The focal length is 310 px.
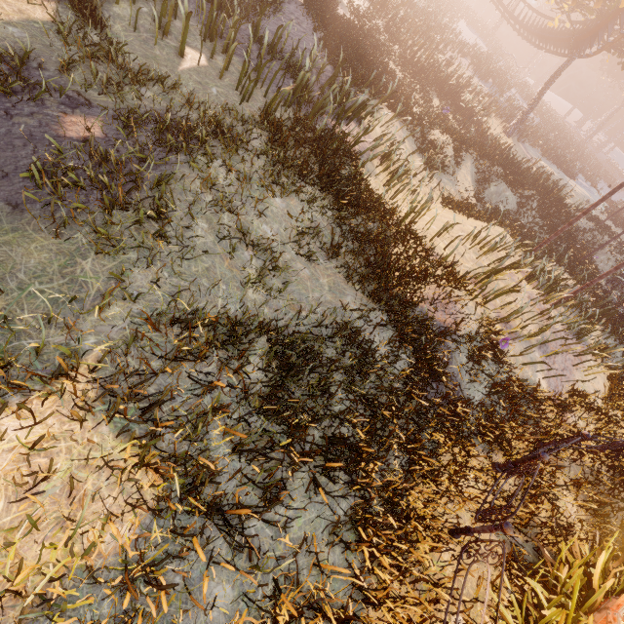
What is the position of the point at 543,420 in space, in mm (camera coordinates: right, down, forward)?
(6262, 2940, 8438)

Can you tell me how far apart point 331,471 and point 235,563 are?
5.28 ft

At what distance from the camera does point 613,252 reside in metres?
22.3

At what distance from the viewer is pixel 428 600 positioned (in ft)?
15.2

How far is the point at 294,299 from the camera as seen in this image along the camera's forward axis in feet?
19.0

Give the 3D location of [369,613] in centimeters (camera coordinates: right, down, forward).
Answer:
(72, 380, 393)

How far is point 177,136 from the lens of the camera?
5.77 metres

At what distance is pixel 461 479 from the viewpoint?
629cm

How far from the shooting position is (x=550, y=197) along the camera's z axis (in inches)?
786

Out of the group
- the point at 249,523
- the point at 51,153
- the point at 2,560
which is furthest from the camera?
the point at 51,153

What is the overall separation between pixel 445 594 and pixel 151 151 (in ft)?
26.8

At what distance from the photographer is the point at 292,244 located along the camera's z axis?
6.30 m

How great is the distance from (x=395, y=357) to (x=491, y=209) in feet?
48.9

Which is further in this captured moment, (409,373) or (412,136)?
(412,136)

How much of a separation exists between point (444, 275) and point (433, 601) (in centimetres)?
634

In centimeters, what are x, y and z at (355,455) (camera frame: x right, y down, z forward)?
(63, 208, 451)

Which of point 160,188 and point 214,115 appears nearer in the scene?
point 160,188

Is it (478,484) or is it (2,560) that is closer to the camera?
(2,560)

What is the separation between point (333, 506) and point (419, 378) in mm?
3187

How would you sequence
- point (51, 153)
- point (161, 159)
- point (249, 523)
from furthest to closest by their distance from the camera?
point (161, 159), point (51, 153), point (249, 523)

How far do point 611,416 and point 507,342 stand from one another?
517cm

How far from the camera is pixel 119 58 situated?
19.9 ft

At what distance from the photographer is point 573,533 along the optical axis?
6.35 metres
